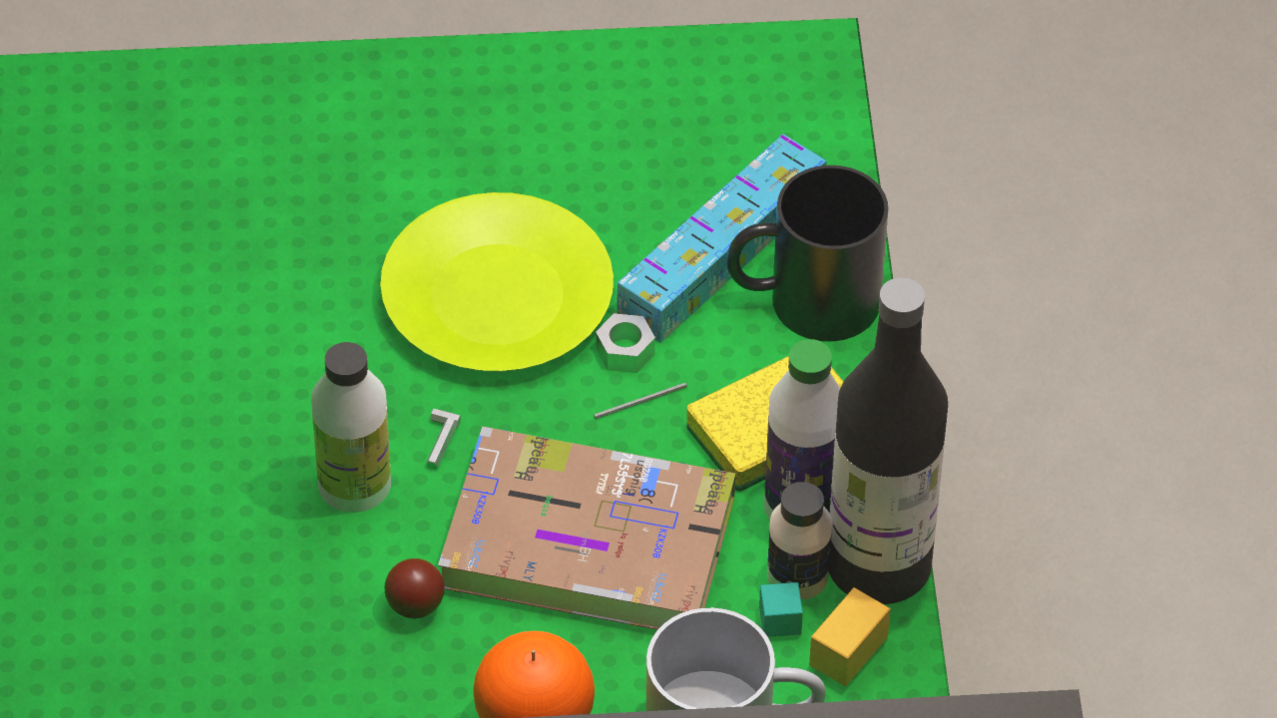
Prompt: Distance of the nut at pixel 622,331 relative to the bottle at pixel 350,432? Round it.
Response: 0.3 meters

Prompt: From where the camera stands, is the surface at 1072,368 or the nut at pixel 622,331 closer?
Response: the nut at pixel 622,331

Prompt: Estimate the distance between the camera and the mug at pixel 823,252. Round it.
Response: 3.2 meters

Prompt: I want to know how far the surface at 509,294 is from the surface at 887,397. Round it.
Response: 0.4 meters

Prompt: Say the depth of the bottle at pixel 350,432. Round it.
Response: 3.1 meters

